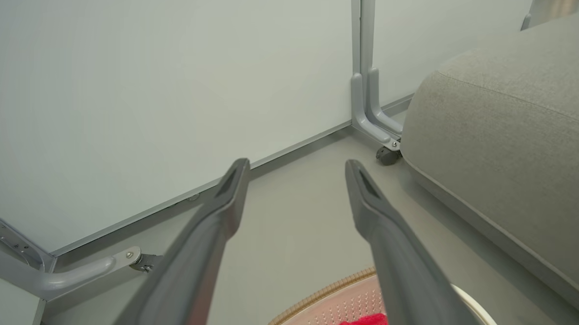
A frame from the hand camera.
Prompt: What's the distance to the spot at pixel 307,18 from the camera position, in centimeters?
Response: 57.3

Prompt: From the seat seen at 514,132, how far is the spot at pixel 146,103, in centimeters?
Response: 67.0

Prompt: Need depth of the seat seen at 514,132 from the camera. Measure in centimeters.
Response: 34.4

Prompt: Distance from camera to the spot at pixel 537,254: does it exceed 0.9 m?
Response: No.

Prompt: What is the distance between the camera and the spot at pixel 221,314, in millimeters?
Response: 496

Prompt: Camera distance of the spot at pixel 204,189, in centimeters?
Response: 69.2

